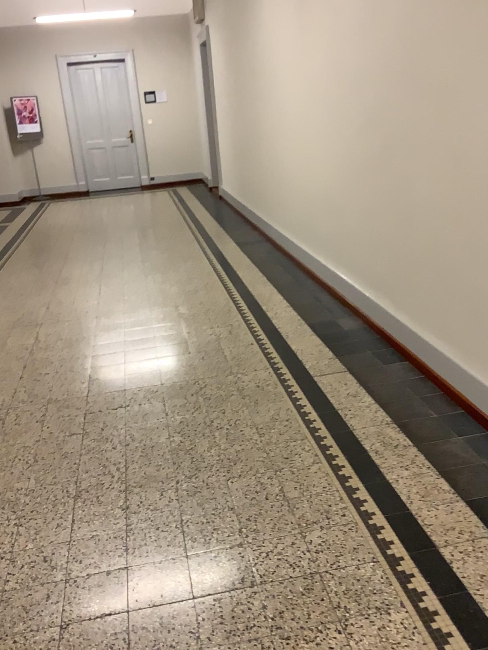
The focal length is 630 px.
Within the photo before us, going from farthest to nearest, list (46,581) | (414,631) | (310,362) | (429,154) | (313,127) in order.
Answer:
(313,127), (310,362), (429,154), (46,581), (414,631)

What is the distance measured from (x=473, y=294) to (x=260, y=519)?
1.36 meters

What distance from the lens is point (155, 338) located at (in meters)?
4.14

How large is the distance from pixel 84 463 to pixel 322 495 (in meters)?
1.05

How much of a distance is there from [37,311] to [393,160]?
9.64 feet

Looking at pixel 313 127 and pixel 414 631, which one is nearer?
pixel 414 631

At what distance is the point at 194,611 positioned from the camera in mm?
1917

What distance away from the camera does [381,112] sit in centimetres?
346

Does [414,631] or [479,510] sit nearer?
[414,631]

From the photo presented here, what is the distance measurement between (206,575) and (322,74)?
11.5 ft

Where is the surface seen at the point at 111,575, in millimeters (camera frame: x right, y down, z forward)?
(-432, 818, 2089)

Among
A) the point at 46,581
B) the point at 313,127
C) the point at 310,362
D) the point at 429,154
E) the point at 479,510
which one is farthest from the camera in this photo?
the point at 313,127

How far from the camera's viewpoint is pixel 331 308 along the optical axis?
14.5ft

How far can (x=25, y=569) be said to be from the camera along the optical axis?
7.07 ft

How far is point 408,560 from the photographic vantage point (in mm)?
2046

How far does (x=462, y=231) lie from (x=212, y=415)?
1.44m

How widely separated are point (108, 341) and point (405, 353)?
74.4 inches

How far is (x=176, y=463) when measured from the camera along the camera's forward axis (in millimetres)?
2714

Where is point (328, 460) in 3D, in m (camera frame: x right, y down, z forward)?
(0.35, 0.56, 2.63)

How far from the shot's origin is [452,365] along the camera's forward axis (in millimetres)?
3063

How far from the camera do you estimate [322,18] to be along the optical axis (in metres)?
4.26

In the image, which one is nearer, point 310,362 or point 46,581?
point 46,581

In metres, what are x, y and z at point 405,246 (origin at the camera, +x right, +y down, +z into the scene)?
(0.88, -0.43, 3.43)
